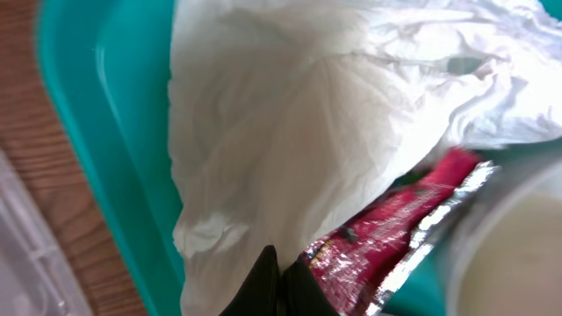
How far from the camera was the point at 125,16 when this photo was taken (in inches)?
4.72

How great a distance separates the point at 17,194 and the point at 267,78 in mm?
148

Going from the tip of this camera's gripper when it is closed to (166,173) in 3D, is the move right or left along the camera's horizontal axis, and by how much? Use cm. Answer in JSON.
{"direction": "left", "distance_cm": 5.9}

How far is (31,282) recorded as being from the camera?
16.5 centimetres

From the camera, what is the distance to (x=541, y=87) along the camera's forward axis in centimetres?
12.3

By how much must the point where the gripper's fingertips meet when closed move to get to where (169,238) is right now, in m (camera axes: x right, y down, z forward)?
(-0.062, 0.011, 0.064)

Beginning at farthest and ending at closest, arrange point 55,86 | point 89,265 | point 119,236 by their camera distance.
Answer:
point 89,265
point 119,236
point 55,86

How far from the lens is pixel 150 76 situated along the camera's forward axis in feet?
0.423

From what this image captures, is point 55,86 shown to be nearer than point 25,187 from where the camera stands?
Yes

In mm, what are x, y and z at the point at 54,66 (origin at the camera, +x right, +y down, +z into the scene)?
(-95, -39, 117)

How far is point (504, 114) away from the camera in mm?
125

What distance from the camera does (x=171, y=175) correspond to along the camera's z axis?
146mm

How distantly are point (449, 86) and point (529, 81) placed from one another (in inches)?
1.51

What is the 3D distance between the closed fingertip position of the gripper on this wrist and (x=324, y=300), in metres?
0.037

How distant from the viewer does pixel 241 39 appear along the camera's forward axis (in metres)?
0.127

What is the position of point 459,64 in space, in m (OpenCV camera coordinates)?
(0.077, -0.041, 0.123)

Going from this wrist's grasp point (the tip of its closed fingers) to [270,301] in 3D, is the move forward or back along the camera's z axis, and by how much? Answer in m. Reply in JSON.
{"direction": "back", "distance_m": 0.035}

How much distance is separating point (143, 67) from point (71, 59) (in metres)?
0.028

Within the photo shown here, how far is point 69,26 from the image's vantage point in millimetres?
115

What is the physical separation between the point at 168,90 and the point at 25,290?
150 mm

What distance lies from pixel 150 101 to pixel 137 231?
2.71 inches

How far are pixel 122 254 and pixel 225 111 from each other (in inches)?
3.65

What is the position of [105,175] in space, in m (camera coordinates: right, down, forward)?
(-0.085, 0.008, 0.136)

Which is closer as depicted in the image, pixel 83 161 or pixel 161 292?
pixel 83 161

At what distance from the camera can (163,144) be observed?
14.1 centimetres

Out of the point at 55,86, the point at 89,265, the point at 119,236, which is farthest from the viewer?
the point at 89,265
